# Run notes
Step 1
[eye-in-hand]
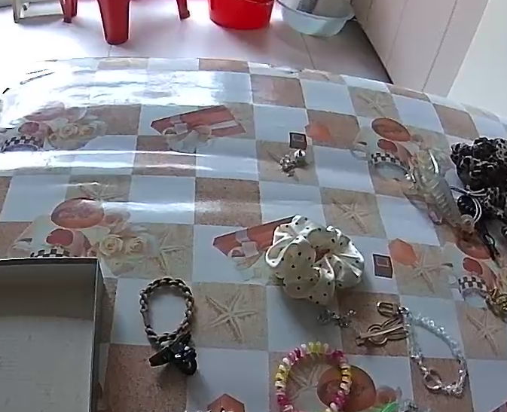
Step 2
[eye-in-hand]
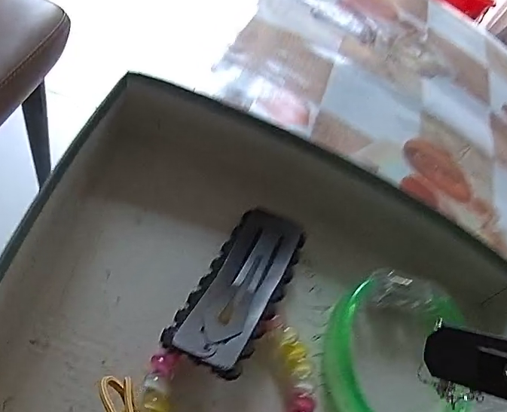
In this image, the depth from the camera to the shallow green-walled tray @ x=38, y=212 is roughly 14.0 centimetres.
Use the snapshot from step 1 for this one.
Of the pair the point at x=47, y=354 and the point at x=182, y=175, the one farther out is the point at x=182, y=175.
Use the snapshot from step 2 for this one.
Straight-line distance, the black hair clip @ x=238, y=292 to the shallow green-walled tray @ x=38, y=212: 7.4 centimetres.
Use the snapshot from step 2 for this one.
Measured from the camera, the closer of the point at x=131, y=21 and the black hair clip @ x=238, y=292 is the black hair clip @ x=238, y=292.
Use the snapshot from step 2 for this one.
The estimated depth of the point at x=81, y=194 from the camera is 17.1 centimetres.
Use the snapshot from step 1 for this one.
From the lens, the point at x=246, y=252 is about 43.7 centimetres away.
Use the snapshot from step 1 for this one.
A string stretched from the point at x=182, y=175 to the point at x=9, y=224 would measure 18.7 centimetres.
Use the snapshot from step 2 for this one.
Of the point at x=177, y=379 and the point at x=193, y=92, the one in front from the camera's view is the point at x=177, y=379.
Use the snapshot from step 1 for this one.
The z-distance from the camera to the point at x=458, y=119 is 63.9 centimetres.
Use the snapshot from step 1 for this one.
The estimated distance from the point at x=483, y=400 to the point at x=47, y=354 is 40.0 centimetres.
